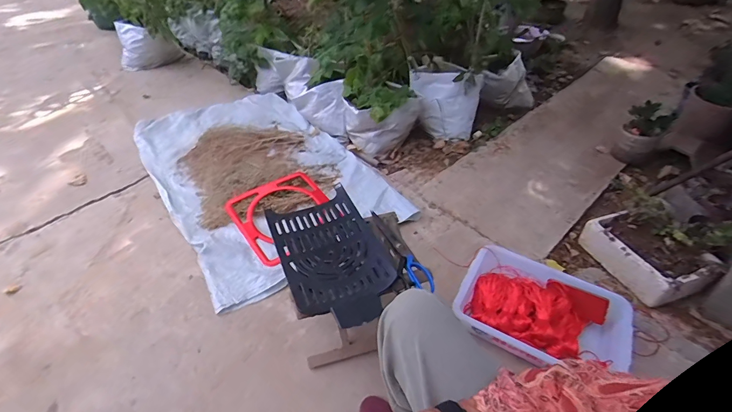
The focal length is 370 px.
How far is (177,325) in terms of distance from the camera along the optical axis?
3.392 ft

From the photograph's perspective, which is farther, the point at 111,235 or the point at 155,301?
the point at 111,235

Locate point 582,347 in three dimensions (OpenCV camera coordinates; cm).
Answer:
(58.7, 38.4, 100.1)

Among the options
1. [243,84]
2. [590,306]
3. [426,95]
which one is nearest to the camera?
[590,306]

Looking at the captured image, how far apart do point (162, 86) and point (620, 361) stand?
8.515 feet

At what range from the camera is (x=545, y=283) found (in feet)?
3.674

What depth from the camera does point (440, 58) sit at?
1.643m

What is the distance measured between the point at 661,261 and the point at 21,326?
1.867 m

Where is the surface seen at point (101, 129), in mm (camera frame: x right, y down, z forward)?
(-1335, -388, 1863)

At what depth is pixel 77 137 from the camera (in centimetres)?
180.6

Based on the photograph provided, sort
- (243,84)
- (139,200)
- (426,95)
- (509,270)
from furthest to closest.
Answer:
(243,84), (426,95), (139,200), (509,270)

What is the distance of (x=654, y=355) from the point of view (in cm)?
99.7

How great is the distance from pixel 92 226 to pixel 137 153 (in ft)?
1.458

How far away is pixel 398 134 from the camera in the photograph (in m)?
1.693

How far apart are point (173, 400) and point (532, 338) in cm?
92.5

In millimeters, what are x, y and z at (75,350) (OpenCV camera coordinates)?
(-769, 382, 978)

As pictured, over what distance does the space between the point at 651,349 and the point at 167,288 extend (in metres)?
1.406

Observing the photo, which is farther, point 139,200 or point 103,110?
point 103,110

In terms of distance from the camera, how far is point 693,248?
1.106 m

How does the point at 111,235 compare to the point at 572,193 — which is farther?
the point at 572,193

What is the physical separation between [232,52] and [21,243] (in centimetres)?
148.1

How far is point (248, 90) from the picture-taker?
230.4 cm

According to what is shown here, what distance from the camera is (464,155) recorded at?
1.679m
